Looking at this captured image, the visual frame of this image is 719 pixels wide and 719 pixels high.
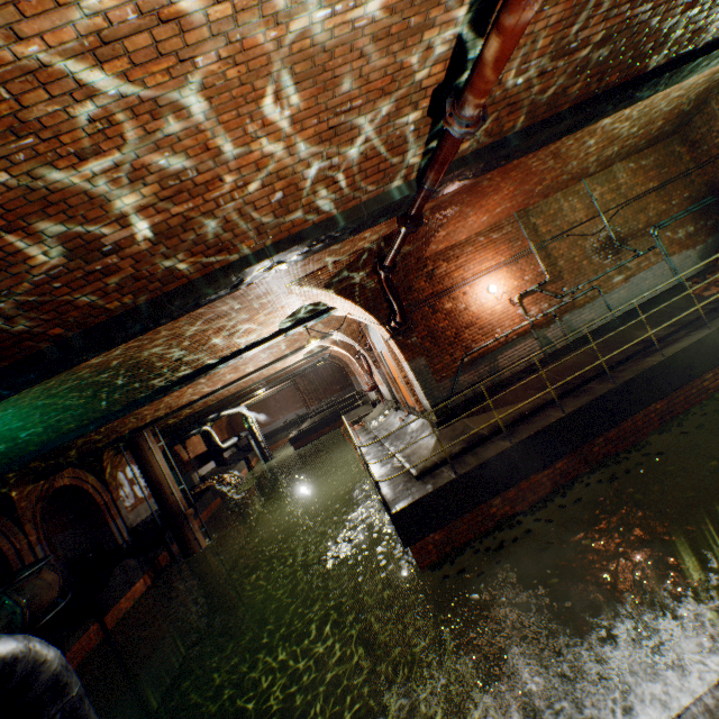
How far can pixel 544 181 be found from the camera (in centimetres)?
886

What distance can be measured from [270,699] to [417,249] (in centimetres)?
1422

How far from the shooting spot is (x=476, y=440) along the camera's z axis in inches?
306

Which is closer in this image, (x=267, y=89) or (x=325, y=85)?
(x=267, y=89)

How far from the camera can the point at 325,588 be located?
1599 cm

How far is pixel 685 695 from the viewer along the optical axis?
239 inches

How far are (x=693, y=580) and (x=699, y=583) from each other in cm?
11

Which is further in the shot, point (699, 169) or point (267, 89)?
point (699, 169)

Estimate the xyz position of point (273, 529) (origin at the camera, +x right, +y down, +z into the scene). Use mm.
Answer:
(-6242, 12361, 26109)

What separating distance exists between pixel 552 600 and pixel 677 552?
2798 mm

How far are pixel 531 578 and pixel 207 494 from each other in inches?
809

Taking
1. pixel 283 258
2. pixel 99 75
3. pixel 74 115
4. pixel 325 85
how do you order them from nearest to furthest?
pixel 99 75
pixel 74 115
pixel 325 85
pixel 283 258

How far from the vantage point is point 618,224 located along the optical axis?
10.0 meters

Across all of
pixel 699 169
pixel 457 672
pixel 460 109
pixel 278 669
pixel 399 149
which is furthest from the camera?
pixel 278 669

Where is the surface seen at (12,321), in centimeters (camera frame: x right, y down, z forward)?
(-326, -35, 338)

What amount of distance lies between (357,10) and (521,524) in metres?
7.80

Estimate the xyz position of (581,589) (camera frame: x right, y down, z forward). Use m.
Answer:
(4.30, 4.45, 6.96)

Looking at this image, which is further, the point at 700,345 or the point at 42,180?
the point at 700,345

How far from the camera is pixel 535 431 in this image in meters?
7.02

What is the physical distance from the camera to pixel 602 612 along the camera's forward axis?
22.9 feet

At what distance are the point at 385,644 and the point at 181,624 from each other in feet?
31.9

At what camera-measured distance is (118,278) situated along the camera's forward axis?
353cm

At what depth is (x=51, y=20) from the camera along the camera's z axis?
1.66 m
